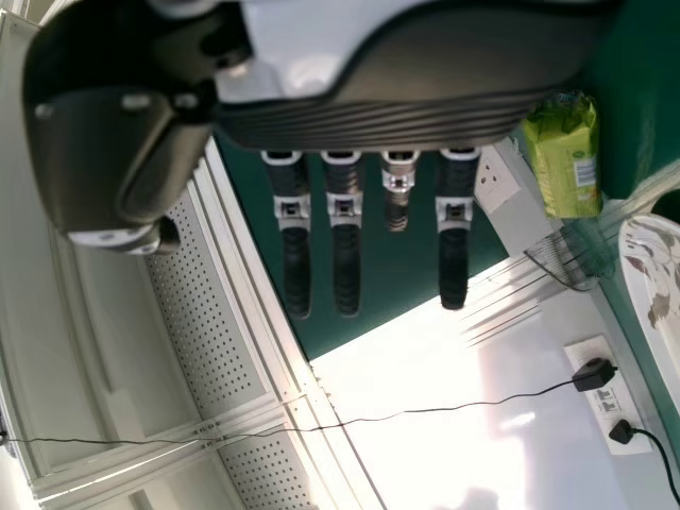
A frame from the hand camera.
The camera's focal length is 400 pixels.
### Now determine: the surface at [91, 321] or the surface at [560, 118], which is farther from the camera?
The surface at [91, 321].

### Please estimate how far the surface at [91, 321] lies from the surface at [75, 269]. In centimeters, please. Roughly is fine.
15 centimeters.

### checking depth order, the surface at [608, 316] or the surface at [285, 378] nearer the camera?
The surface at [608, 316].

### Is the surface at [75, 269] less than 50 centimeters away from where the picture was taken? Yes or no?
No.

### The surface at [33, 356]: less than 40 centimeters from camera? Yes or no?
No.

